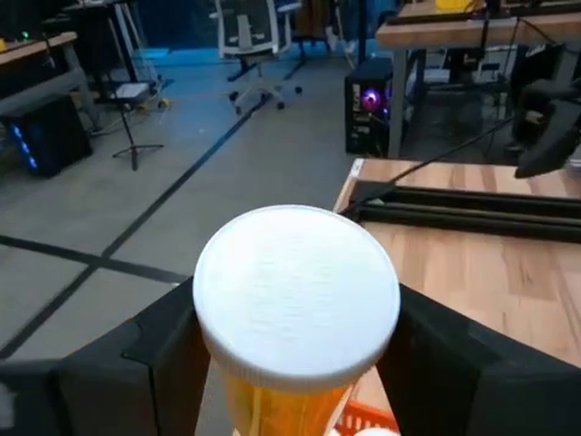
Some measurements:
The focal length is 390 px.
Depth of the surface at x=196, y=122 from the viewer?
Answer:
3280 millimetres
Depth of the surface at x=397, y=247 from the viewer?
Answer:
527 millimetres
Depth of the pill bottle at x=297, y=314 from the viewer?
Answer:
75 millimetres
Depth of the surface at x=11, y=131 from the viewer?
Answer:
2497 millimetres
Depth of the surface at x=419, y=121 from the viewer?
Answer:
2489 millimetres
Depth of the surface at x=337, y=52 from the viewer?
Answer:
4359 millimetres
